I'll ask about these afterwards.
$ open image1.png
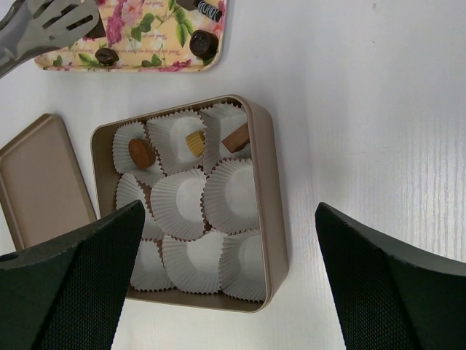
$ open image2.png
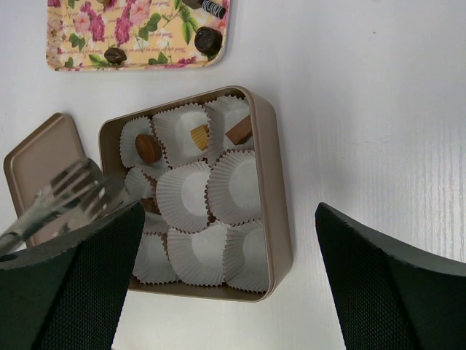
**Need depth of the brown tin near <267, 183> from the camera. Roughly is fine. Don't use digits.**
twenty-four centimetres

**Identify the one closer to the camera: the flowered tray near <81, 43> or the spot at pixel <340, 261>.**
the spot at pixel <340, 261>

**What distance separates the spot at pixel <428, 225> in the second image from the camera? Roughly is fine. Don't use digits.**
twenty-three centimetres

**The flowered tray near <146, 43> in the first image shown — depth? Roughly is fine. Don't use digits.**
thirty-three centimetres

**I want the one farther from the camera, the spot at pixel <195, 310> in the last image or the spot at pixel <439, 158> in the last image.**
the spot at pixel <195, 310> in the last image

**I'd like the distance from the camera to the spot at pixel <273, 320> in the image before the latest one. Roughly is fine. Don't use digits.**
twenty-nine centimetres

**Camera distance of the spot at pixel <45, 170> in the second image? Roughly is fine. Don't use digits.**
forty-five centimetres

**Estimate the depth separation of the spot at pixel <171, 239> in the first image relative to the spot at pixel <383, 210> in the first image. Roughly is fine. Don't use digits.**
seven centimetres

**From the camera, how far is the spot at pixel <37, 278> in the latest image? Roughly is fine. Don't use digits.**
seven centimetres

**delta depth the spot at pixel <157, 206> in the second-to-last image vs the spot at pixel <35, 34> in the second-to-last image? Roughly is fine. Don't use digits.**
nine centimetres

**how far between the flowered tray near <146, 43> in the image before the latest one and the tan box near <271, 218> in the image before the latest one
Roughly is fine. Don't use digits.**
twenty-five centimetres

